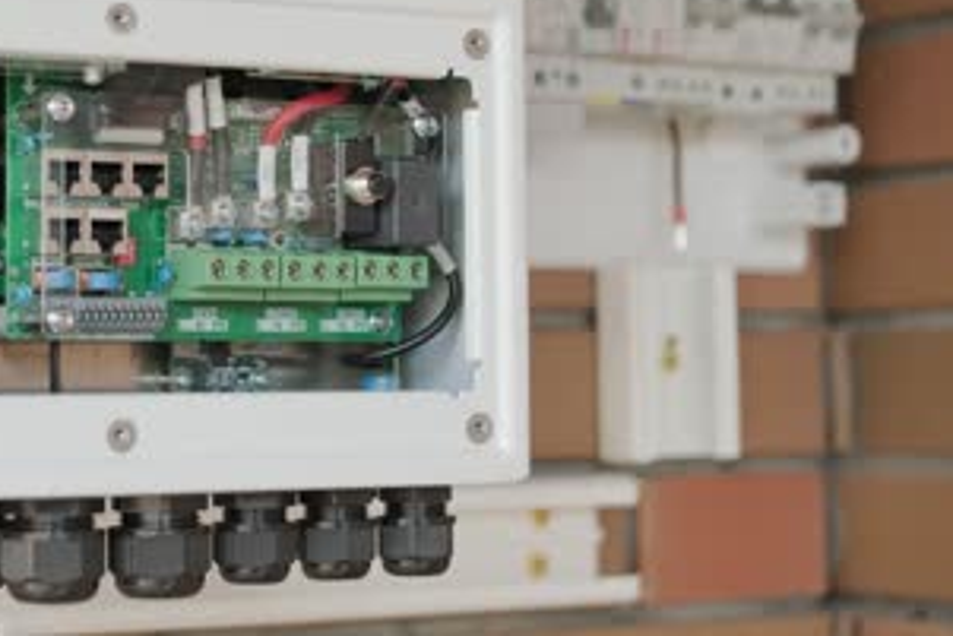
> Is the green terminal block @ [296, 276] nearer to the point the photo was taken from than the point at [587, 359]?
Yes
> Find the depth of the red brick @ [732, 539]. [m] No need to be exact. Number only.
1.7
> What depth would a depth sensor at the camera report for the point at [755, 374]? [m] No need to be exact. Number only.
1.7
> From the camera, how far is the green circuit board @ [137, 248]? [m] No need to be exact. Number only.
1.3
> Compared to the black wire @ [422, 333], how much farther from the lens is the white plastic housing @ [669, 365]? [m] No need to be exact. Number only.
0.3
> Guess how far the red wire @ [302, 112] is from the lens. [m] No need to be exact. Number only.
1.3
